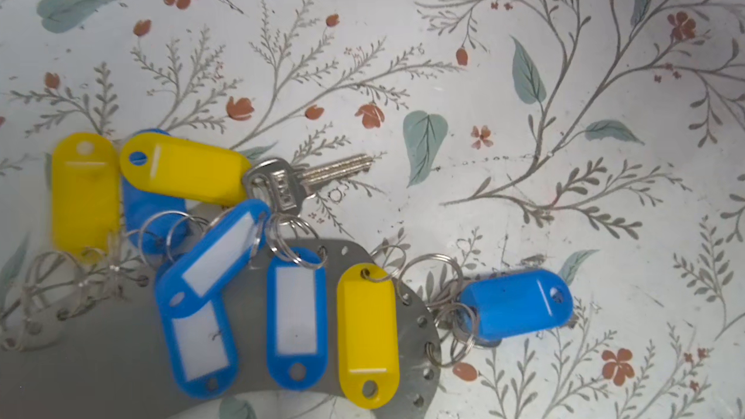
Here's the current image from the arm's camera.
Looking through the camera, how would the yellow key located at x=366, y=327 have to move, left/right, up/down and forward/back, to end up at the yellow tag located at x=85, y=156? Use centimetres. 11cm left; 6cm up; 0cm forward
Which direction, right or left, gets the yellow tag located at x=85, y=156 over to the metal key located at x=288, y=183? right
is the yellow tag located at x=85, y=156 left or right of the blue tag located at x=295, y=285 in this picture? left
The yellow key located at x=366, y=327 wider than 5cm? nope
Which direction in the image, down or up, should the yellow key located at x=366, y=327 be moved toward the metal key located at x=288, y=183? up
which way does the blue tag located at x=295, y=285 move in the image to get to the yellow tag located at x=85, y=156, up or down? up
